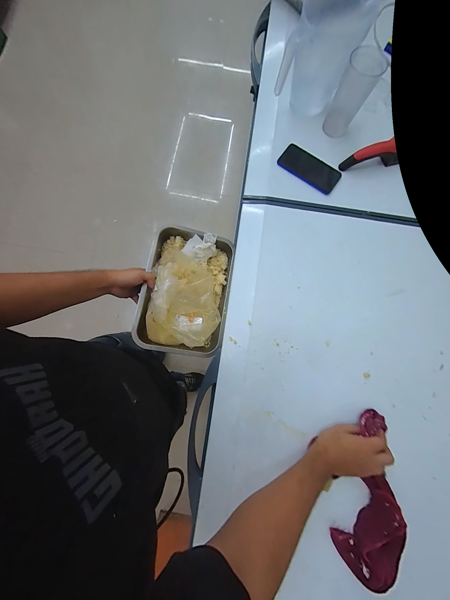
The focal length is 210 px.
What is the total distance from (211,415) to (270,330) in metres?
0.227

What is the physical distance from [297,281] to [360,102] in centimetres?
46.7

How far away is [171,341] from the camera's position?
0.511 m

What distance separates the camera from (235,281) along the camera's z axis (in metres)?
0.522

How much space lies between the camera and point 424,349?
0.491 m

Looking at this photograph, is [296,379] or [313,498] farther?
[296,379]

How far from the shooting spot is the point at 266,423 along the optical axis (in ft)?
1.501

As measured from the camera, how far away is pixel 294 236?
0.548 meters

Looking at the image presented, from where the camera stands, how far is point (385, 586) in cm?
37.8

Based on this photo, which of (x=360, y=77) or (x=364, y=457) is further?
(x=360, y=77)

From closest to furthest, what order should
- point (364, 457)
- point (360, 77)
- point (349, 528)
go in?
point (364, 457) → point (349, 528) → point (360, 77)

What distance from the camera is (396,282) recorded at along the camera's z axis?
526mm

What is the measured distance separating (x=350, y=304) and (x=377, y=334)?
0.089m

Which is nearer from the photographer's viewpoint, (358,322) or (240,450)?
(240,450)

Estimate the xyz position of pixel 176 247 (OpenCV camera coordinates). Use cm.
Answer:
(-12.8, -13.7, 56.1)

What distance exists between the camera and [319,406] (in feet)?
1.483

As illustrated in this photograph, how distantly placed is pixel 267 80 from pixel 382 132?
362mm

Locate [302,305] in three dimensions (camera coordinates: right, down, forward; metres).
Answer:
(0.182, 0.013, 0.507)

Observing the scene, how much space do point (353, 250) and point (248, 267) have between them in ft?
0.877

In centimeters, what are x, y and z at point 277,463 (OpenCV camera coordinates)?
(10.5, 32.7, 42.8)

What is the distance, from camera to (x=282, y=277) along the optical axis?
0.518 m

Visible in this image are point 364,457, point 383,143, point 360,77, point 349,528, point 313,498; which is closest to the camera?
point 313,498

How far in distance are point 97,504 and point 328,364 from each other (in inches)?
17.73
